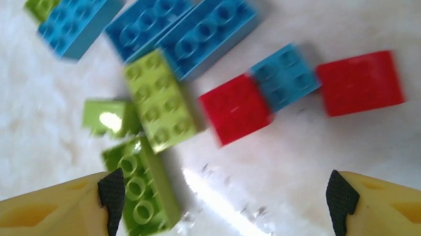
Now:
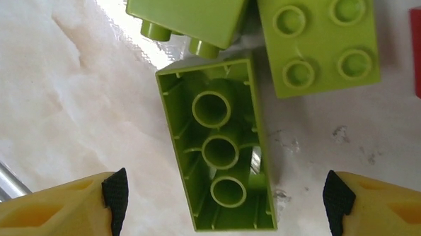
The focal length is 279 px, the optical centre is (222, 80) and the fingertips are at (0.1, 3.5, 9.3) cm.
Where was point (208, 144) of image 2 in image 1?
[129, 186]
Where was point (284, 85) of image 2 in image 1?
[155, 144]
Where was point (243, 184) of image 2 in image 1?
[149, 207]
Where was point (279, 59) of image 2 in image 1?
[150, 133]
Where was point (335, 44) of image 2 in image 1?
[170, 120]
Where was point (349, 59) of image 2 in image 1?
[177, 125]
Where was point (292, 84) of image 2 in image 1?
[158, 143]
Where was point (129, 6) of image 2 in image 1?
[84, 123]
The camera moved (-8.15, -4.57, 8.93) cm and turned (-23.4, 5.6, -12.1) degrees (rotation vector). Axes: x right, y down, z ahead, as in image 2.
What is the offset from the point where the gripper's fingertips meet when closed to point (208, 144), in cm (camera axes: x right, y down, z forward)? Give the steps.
Same point in image 1: (129, 186)
Lens distortion: small
Without the rotation = (129, 186) rotated by (23.4, -5.6, 12.1) degrees = (95, 46)
Parallax in x = 95 - 208 = -113 px
Pixels from centre = 95 - 222 = -127 px
Depth = (focal length * move right - pixels from centre * move ahead) / parallax = (279 * (-8.15) - (-127) * 8.93) / (-113) = (-2273.85 - (-1134.11)) / (-113) = -1139.74 / (-113) = 10.1 cm
Right of the camera = (x - centre x) * depth / focal length = (208 - 222) * 10.1 / 279 = -0.5 cm
Down from the camera = (y - centre y) * depth / focal length = (144 - 80) * 10.1 / 279 = 2.3 cm
Offset = (right, down, depth) - fingertips = (-0.5, 2.3, 10.1) - (0.1, 3.5, 9.3) = (-0.6, -1.2, 0.8) cm
If I closed now, would that point be between the fingertips? maybe
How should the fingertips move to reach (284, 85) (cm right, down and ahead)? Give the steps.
Same point in image 1: (155, 144)
Lens distortion: small
Without the rotation = (155, 144) rotated by (23.4, -5.6, 12.1) degrees = (125, 10)
Parallax in x = 125 - 284 = -159 px
Pixels from centre = 125 - 222 = -97 px
Depth = (focal length * move right - pixels from centre * move ahead) / parallax = (279 * (-8.15) - (-97) * 8.93) / (-159) = (-2273.85 - (-866.21)) / (-159) = -1407.64 / (-159) = 8.9 cm
Right of the camera = (x - centre x) * depth / focal length = (284 - 222) * 8.9 / 279 = 2.0 cm
Down from the camera = (y - centre y) * depth / focal length = (85 - 80) * 8.9 / 279 = 0.2 cm
Offset = (right, down, depth) - fingertips = (2.0, 0.2, 8.9) - (0.1, 3.5, 9.3) = (1.9, -3.3, -0.4) cm
If I closed now, would that point be between the fingertips? no
